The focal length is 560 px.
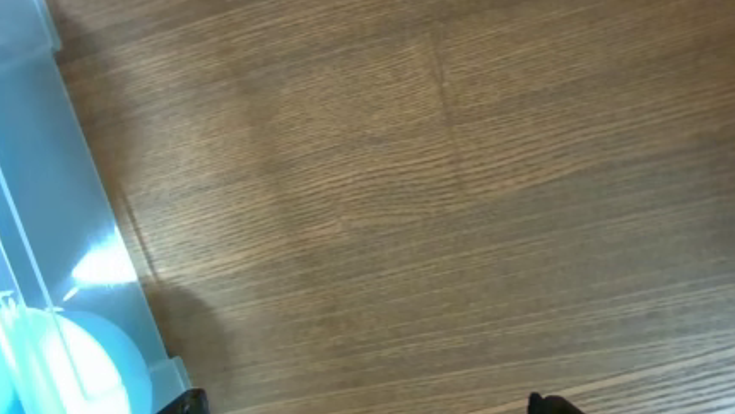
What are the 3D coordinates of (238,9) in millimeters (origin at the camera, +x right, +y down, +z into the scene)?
(-76, -116, 330)

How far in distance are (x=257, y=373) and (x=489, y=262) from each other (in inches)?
6.07

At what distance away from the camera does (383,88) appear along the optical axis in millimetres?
322

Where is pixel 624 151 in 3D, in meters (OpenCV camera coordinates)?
(0.145, -0.031, 0.308)

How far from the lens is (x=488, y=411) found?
0.321m

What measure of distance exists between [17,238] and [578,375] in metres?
0.298

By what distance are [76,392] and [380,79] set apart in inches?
8.79

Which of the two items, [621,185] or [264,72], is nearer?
[621,185]

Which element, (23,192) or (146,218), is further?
(146,218)

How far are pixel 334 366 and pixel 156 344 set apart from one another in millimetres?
108

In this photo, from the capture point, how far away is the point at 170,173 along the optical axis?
338 millimetres

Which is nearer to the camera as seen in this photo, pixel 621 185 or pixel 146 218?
pixel 621 185

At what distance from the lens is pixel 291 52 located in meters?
0.327

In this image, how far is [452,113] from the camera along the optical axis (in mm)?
318

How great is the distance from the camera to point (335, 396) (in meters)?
0.331

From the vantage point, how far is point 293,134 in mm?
329

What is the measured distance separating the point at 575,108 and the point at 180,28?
0.774 ft

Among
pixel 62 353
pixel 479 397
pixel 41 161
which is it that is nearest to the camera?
pixel 62 353

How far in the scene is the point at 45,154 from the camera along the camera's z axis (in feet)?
0.979

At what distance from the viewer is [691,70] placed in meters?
0.303

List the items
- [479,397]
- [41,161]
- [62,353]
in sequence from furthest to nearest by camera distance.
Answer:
1. [479,397]
2. [41,161]
3. [62,353]

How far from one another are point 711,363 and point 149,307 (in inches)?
13.09

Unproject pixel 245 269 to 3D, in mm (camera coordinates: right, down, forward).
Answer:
(-73, 37, 334)
